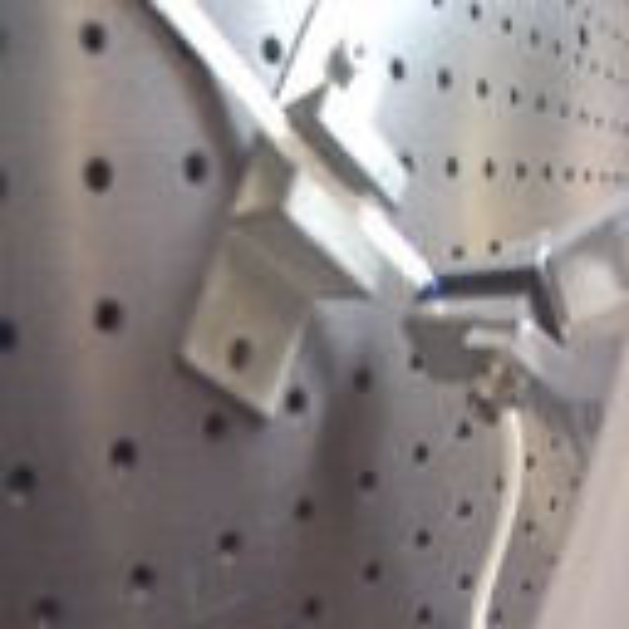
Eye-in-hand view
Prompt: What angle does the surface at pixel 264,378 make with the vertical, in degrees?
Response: 87 degrees

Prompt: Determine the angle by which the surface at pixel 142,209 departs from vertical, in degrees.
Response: 90 degrees

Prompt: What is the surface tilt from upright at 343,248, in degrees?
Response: 86 degrees

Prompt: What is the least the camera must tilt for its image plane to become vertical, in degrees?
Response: 54 degrees

